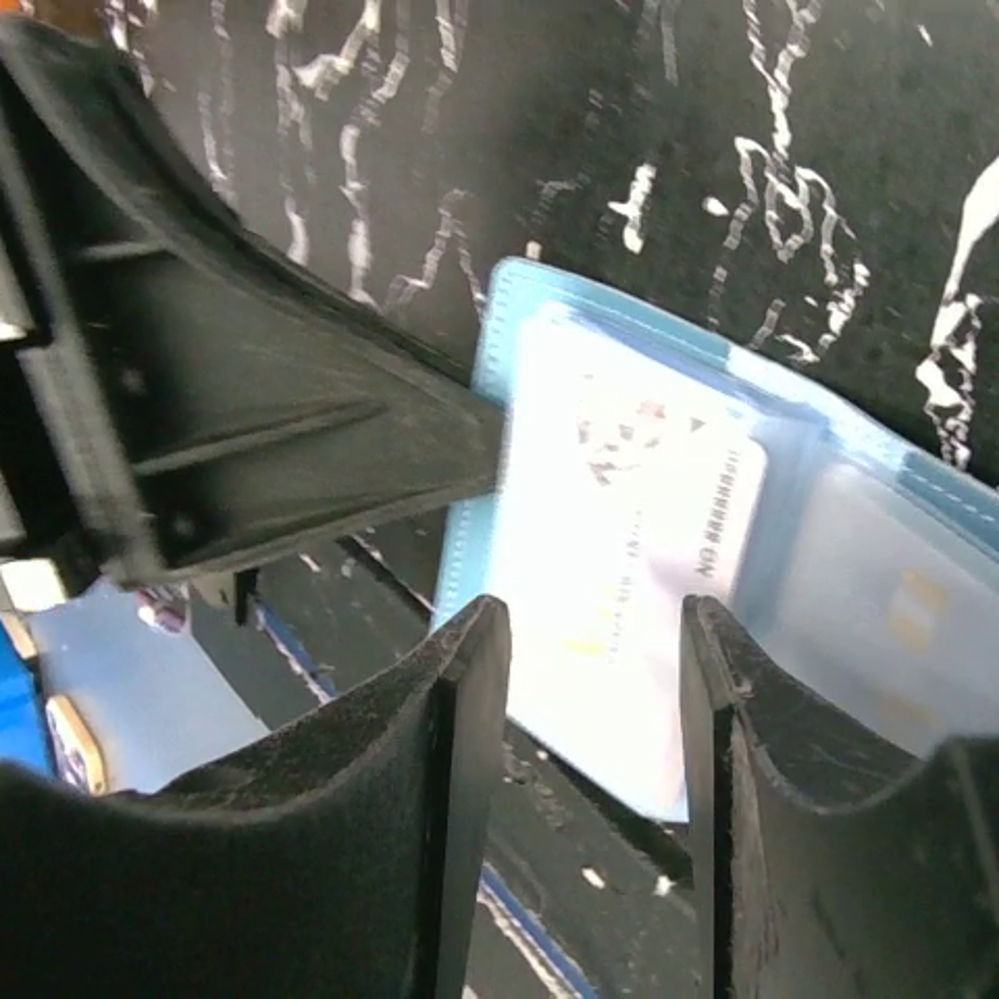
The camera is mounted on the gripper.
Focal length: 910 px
camera to the white credit card at x=631, y=473 distance pls
[centimeters] Round it. Answer in JSON. Answer: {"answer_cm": 17}
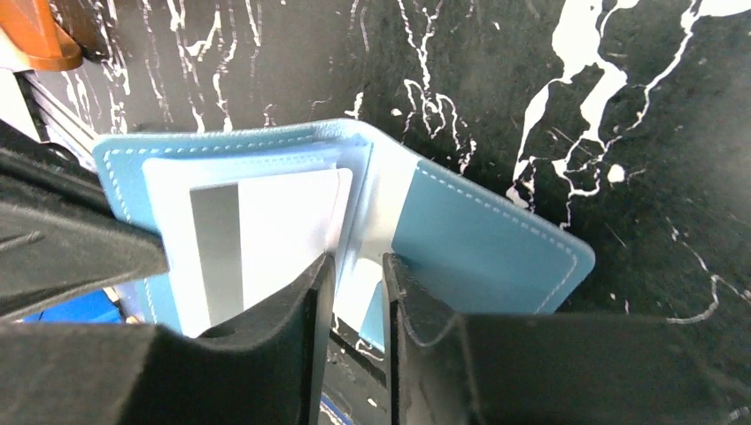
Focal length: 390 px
camera to the card holder at x=496, y=261 distance pls
[centimeters] Round it. Answer in JSON. Answer: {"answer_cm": 12}
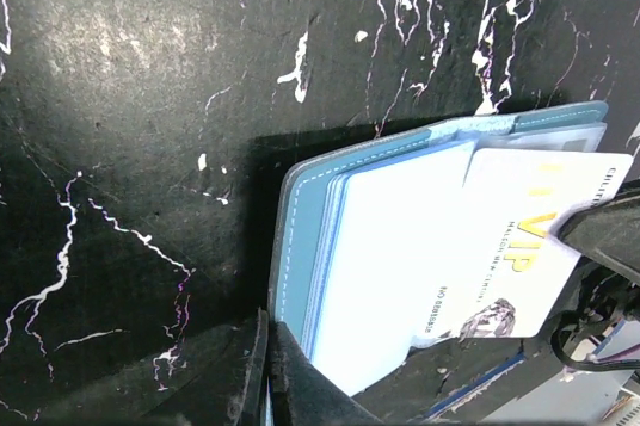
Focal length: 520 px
camera to the white credit card at x=509, y=267 distance pls
[centimeters] Round it. Answer in JSON. Answer: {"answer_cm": 19}
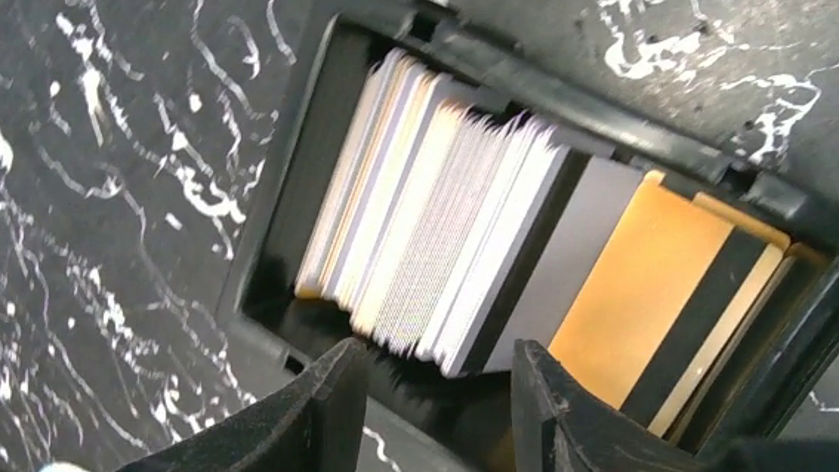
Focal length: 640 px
camera to the black open-topped box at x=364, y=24 distance pls
[centimeters] Round it. Answer in JSON. Answer: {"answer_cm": 18}
